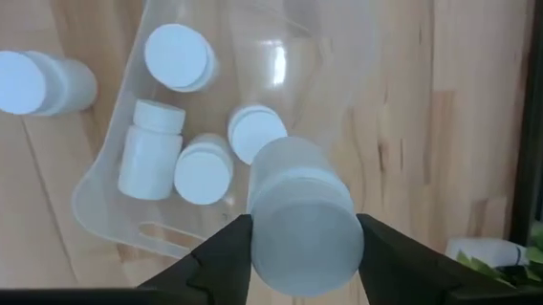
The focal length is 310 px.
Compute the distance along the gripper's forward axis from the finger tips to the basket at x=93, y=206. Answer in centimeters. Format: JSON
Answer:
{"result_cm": 14.7}
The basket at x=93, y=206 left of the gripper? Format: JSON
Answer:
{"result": true}
